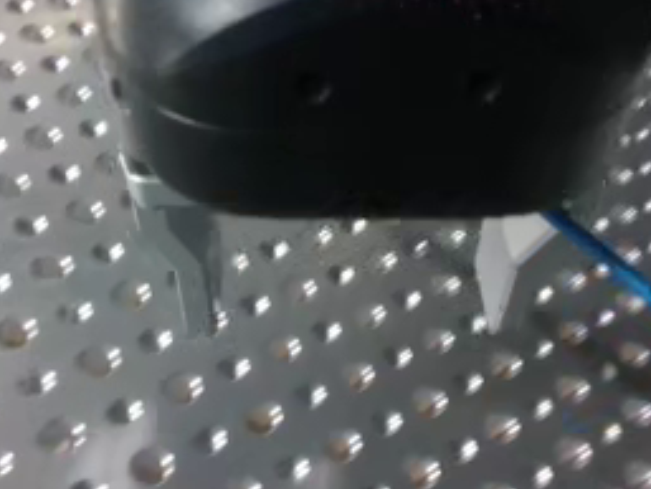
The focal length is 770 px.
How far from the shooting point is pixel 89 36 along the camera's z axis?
24.5 cm

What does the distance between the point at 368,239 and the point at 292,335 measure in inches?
1.72

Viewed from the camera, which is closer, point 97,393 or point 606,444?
point 97,393

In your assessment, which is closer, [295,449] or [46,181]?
[295,449]

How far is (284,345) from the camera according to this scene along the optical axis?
19.4 centimetres

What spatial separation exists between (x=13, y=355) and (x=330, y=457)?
7.6 cm

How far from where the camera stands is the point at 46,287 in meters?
0.183

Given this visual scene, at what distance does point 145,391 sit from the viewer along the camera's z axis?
174 mm

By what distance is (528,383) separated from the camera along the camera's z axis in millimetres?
211

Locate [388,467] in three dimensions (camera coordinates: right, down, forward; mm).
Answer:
(15, 53, 181)

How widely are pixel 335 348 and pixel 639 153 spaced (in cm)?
16.3

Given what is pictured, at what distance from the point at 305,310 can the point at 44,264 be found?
0.067 m

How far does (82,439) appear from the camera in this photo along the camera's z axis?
0.533 ft

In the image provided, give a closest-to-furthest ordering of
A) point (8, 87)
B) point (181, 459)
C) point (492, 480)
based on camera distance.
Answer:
1. point (181, 459)
2. point (492, 480)
3. point (8, 87)

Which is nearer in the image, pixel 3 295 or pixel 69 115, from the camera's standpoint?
pixel 3 295

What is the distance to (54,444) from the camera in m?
0.160

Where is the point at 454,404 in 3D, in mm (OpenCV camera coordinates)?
(33, 41, 199)

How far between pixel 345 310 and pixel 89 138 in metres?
0.087

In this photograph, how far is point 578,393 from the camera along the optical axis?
214 millimetres

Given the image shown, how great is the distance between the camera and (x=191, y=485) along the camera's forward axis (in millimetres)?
163

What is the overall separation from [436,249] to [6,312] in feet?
0.400

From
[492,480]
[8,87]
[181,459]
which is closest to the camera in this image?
[181,459]

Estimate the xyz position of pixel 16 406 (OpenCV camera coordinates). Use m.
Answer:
(-0.066, 0.035, 0.163)
